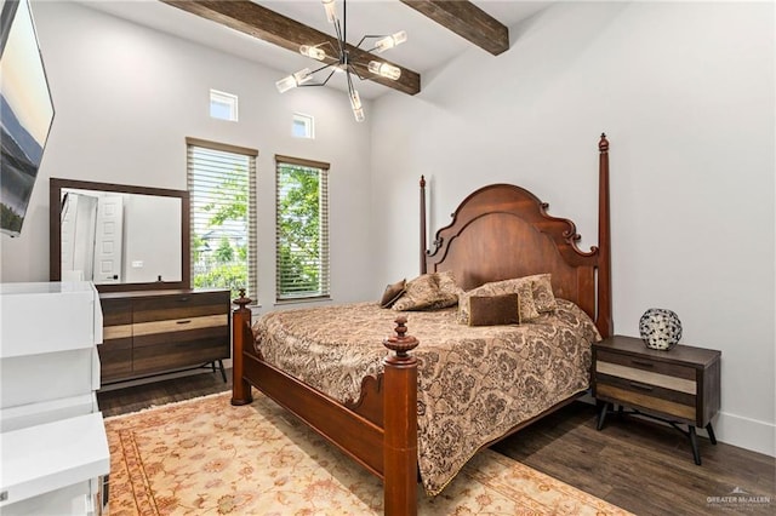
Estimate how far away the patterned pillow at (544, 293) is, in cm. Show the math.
Edges: (539, 274), (547, 313)
Actual size ~ 31.8 cm
Apparent size = sqrt((547 - 539)**2 + (313 - 274)**2) = 40 px
Focal length ~ 390 px
Distance from the camera = focal length * actual size / apparent size = 390 * 31.8 / 40 = 310.1 cm
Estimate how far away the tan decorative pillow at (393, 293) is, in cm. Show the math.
Edges: (405, 279), (379, 305)
Actual size ~ 36.1 cm
Apparent size = sqrt((405 - 379)**2 + (305 - 279)**2) = 37 px
Distance from the camera = focal length * actual size / apparent size = 390 * 36.1 / 37 = 380.5 cm
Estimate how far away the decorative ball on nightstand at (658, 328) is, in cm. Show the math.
Edges: (638, 328), (682, 328)
Actual size ~ 28.9 cm
Apparent size = 682 - 638 = 44 px
Distance from the camera = focal length * actual size / apparent size = 390 * 28.9 / 44 = 256.2 cm
